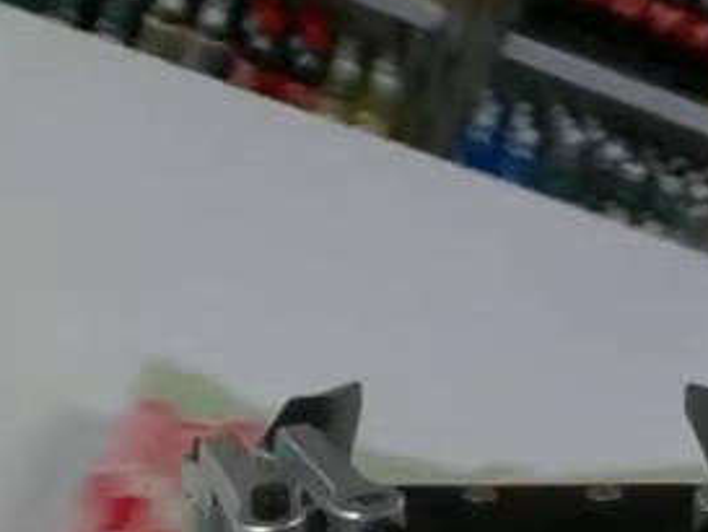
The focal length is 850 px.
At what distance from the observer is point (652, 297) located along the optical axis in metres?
0.56

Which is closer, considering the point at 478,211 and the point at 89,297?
the point at 89,297

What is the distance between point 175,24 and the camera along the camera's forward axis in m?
1.35

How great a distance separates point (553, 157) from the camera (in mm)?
1455

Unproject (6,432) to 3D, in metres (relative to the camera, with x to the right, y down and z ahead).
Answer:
(-0.114, 0.054, 0.310)

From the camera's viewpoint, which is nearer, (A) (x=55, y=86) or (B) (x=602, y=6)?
(A) (x=55, y=86)

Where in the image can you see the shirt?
[138, 486]

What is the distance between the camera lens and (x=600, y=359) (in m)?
0.48

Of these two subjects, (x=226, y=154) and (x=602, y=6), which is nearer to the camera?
(x=226, y=154)

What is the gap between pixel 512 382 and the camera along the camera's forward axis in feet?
1.43

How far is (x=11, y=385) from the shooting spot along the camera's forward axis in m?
0.33

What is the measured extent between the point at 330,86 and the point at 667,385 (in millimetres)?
1015

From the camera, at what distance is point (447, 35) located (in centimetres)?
131.7

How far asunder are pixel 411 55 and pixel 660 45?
1.431 feet

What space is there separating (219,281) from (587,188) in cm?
118.6

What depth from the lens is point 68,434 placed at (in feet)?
1.04

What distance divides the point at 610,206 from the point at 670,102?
219mm

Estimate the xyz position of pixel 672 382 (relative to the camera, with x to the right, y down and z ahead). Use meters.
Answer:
(0.188, 0.069, 0.487)
